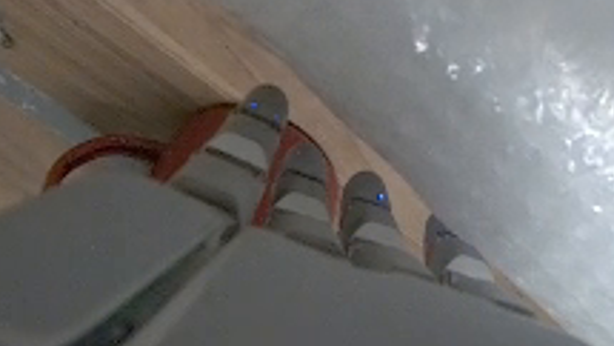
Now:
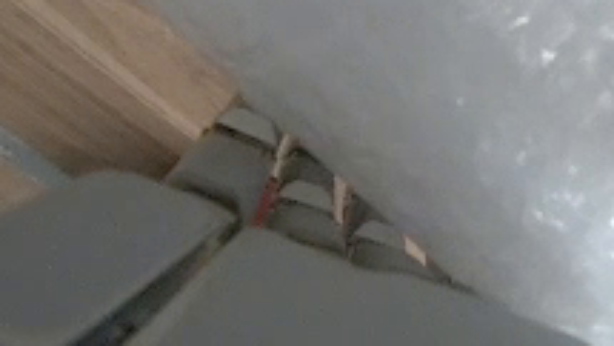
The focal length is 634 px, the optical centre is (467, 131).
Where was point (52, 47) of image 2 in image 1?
[76, 0]
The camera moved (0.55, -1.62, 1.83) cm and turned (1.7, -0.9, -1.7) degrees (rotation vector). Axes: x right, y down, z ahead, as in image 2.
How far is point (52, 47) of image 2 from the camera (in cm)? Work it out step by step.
Same point in image 1: (76, 0)
Lens distortion: small, but non-square pixels can throw off triangulation
Estimated depth ≈ 23.8 cm
